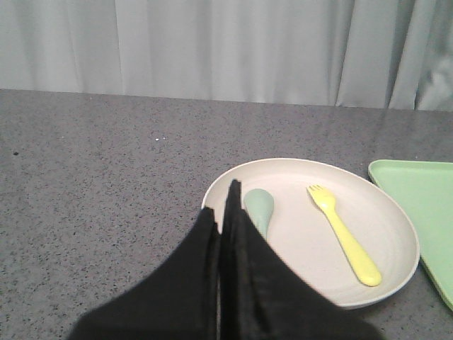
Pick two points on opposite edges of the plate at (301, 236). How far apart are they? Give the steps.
Actual size ≈ 22.6 cm
Edges: (233, 168), (409, 278)
Size in the image = √((409 − 233)² + (278 − 168)²) = 208 px
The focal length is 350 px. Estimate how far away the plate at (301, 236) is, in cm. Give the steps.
Depth = focal length × actual size / size in the image = 350 × 22.6 / 208 = 38.0 cm
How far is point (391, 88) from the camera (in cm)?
71.7
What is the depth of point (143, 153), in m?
0.532
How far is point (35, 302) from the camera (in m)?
0.305
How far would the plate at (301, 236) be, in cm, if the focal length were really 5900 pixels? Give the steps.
Depth = focal length × actual size / size in the image = 5900 × 22.6 / 208 = 641.1 cm
